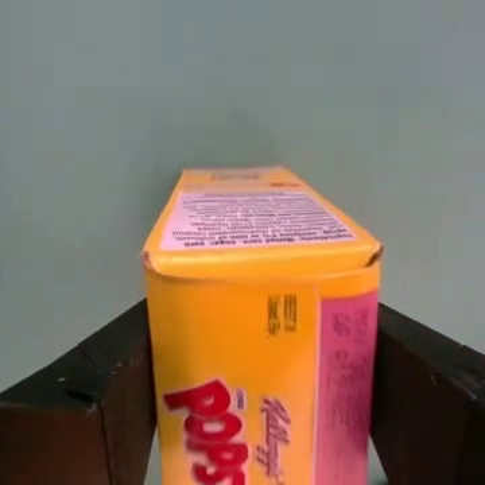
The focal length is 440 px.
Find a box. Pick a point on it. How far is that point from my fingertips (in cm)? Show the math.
Where the fingertips would meet: at (265, 316), depth ≈ 10.9 cm
Box: at (260, 260), depth ≈ 7.6 cm
Ahead = object depth - fingertip depth = 7.6 - 10.9 = -3.3 cm
Right of the fingertips ≈ -0.4 cm
Down from the fingertips ≈ -1.5 cm
Straight-line distance = √(ahead² + right² + down²) = √((-3.3)² + (-0.4)² + (-1.5)²) = 3.6 cm
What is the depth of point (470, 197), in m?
0.199
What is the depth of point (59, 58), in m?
0.186
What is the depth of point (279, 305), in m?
0.076
